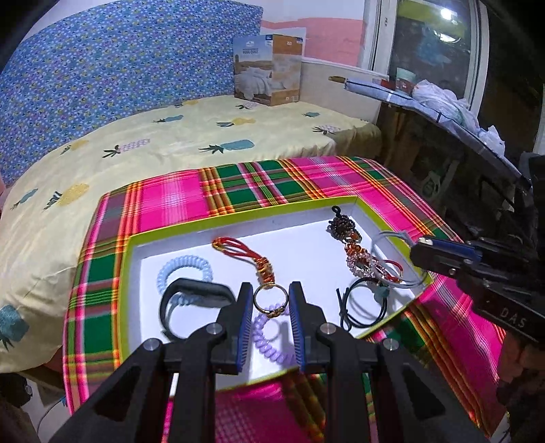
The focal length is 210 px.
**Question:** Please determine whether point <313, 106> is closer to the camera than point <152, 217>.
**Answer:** No.

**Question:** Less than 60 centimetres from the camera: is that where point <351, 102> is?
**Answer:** No.

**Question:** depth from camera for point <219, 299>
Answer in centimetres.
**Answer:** 15.6

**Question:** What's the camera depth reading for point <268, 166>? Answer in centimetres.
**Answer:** 35.4

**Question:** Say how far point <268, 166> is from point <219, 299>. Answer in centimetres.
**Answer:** 26.3

